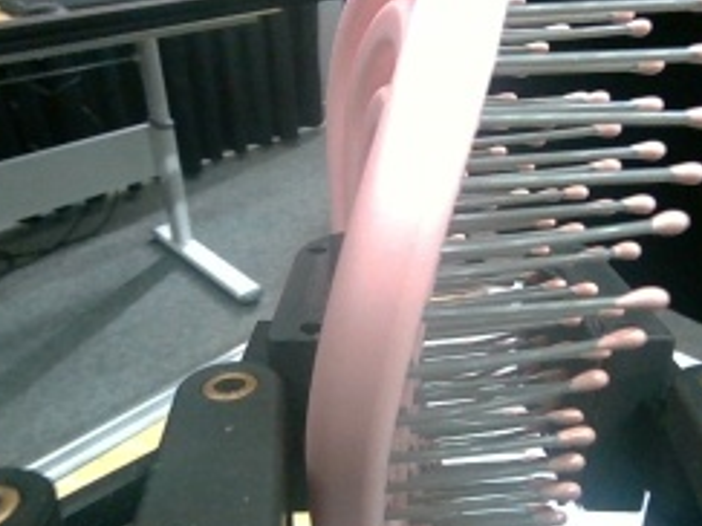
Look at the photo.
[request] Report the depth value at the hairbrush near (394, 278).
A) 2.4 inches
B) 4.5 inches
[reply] A
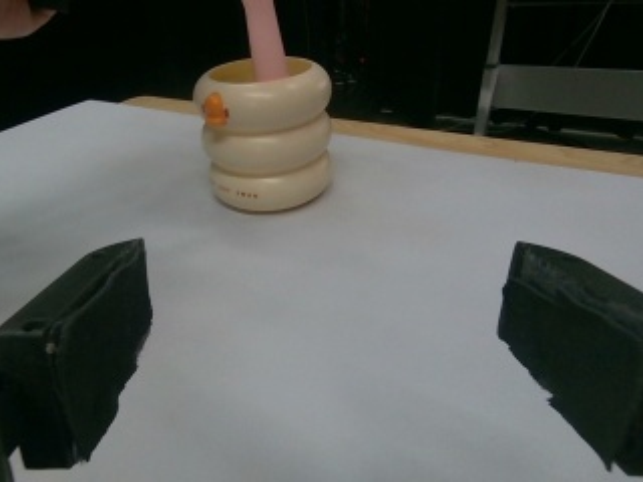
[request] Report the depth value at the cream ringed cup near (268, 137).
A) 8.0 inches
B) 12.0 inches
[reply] B
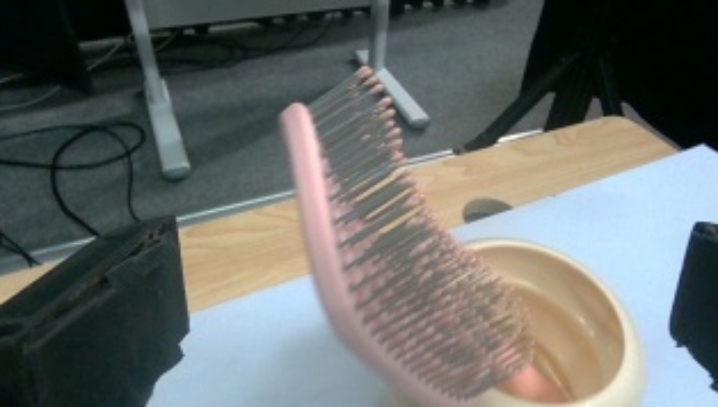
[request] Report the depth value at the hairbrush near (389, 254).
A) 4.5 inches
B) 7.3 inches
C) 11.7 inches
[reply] A
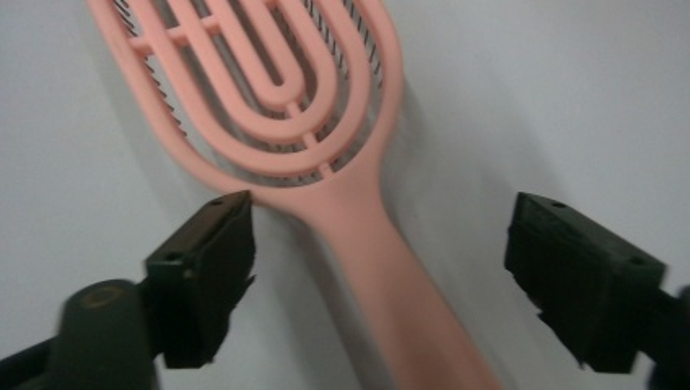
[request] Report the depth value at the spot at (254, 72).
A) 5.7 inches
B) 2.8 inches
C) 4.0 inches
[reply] C
